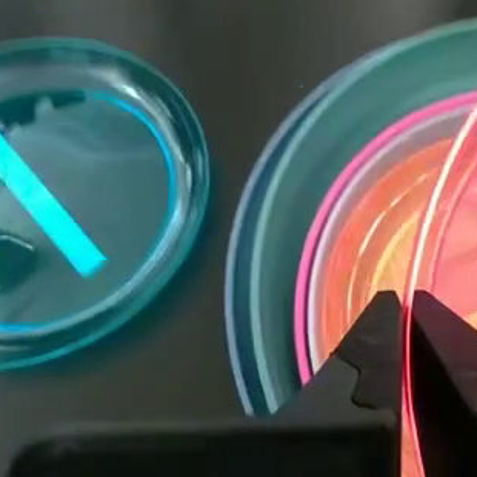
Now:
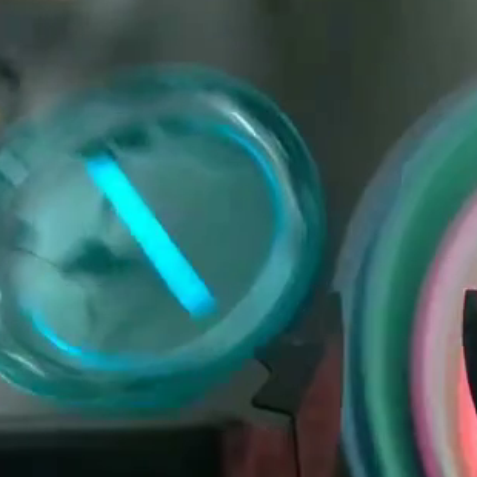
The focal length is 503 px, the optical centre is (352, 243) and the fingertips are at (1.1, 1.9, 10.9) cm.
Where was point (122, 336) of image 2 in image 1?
[15, 304]
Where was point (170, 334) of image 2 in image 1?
[66, 300]
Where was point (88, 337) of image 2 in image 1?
out of view
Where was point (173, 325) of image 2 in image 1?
[69, 291]
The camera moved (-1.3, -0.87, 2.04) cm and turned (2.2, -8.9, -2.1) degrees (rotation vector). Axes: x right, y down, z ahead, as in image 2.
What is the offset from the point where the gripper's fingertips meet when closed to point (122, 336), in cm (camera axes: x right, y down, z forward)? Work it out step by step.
In image 1: (15, 304)
Lens distortion: small
Without the rotation = (15, 304) rotated by (-2.2, 8.9, 2.1) degrees = (115, 308)
Shift in y = 308 - 336 = -28 px
Pixels from centre = 308 - 243 = 65 px
Depth = (focal length * move down - pixels from centre * move ahead) / shift = (503 * (-0.87) - 65 * 2.04) / (-28) = (-437.61 - 132.6) / (-28) = -570.21 / (-28) = 20.4 cm
Right of the camera = (x - centre x) * depth / focal length = (122 - 352) * 20.4 / 503 = -9.3 cm
Down from the camera = (y - centre y) * depth / focal length = (336 - 243) * 20.4 / 503 = 3.8 cm
From the fingertips = (right, down, depth) - fingertips = (-9.3, 3.8, 20.4) - (1.1, 1.9, 10.9) = (-10.4, 1.9, 9.5) cm
Between the fingers? no
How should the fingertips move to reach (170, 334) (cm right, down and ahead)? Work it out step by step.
In image 1: (66, 300)
Lens distortion: small
Without the rotation = (66, 300) rotated by (-2.2, 8.9, 2.1) degrees = (159, 306)
Shift in y = 306 - 334 = -28 px
Pixels from centre = 306 - 243 = 63 px
Depth = (focal length * move down - pixels from centre * move ahead) / shift = (503 * (-0.87) - 63 * 2.04) / (-28) = (-437.61 - 128.52) / (-28) = -566.13 / (-28) = 20.2 cm
Right of the camera = (x - centre x) * depth / focal length = (170 - 352) * 20.2 / 503 = -7.3 cm
Down from the camera = (y - centre y) * depth / focal length = (334 - 243) * 20.2 / 503 = 3.7 cm
From the fingertips = (right, down, depth) - fingertips = (-7.3, 3.7, 20.2) - (1.1, 1.9, 10.9) = (-8.4, 1.8, 9.3) cm
Between the fingers? no
